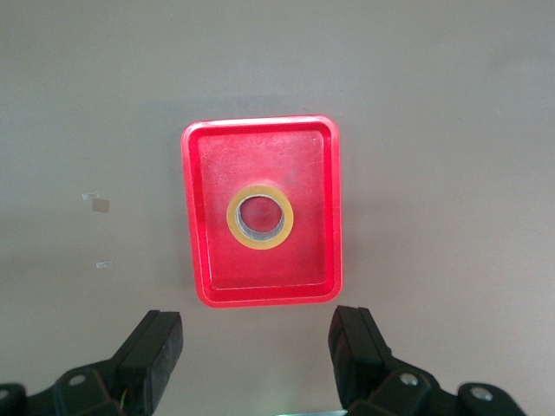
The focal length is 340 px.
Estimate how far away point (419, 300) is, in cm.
64.5
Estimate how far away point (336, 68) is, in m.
0.565
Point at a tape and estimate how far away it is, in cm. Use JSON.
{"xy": [257, 240], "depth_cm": 58.2}
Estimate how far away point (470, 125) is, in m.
0.584
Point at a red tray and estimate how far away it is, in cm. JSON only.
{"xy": [263, 184], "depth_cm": 60.0}
